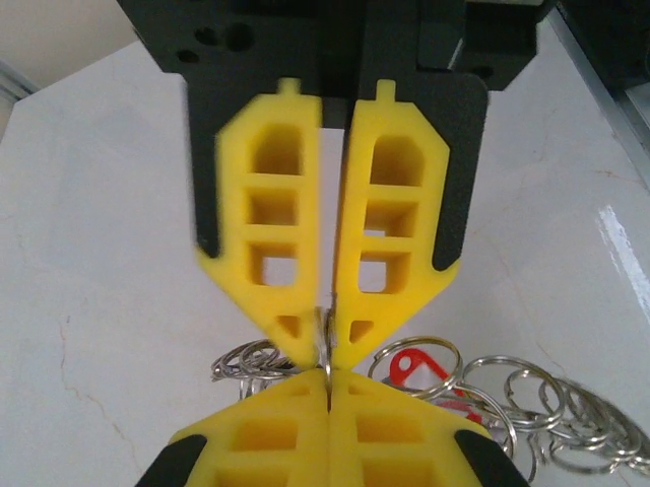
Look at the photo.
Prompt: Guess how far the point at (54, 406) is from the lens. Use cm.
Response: 34.2 cm

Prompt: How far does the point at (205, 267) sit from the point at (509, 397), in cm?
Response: 19.7 cm

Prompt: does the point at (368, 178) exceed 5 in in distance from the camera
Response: no

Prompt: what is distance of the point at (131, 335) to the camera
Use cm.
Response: 34.2 cm

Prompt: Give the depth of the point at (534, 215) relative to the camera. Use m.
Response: 0.254 m

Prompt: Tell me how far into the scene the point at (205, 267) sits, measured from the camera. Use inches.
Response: 3.4 in

